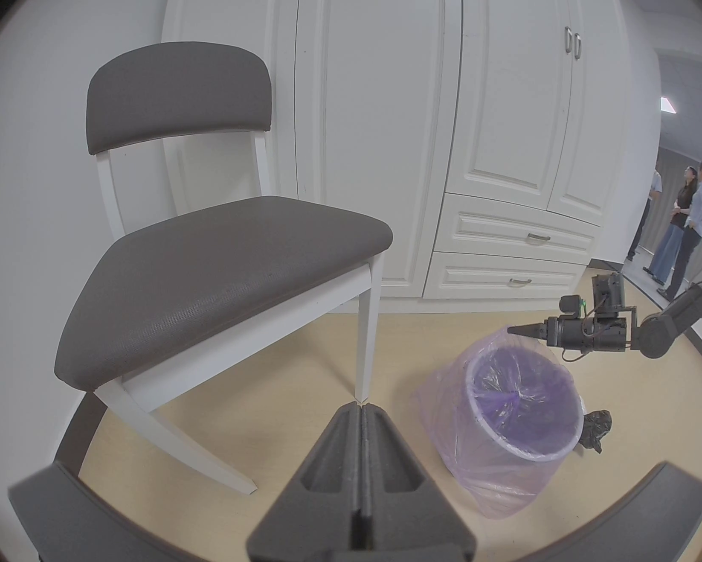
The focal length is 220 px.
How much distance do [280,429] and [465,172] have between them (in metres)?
0.81

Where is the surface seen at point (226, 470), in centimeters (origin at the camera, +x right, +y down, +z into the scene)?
(-19.4, 28.6, 24.1)

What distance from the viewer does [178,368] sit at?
0.15 m

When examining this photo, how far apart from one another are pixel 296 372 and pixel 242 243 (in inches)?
18.11

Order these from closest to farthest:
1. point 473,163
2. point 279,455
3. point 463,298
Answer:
point 279,455 → point 473,163 → point 463,298

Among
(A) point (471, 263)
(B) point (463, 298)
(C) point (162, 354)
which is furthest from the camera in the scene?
(B) point (463, 298)

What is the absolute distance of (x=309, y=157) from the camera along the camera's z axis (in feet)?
1.71

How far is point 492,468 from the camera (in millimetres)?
202

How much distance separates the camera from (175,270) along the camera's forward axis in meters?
0.18

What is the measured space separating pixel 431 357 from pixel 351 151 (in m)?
0.62

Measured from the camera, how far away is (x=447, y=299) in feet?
2.54

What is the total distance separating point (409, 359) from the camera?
0.63 metres

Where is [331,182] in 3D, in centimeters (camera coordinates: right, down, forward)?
(-5.3, -25.8, 55.7)

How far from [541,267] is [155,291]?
105.4cm

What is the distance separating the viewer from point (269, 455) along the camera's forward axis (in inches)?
15.06

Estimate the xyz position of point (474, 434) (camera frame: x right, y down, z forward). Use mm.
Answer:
(169, 209, 234)

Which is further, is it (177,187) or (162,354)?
(177,187)

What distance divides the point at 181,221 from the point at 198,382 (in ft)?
0.99

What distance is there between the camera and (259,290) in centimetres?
17.1

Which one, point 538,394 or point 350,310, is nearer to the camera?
point 538,394

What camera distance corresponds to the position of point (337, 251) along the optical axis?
0.23 metres

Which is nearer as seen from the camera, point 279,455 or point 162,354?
point 162,354

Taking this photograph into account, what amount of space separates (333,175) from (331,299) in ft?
1.32
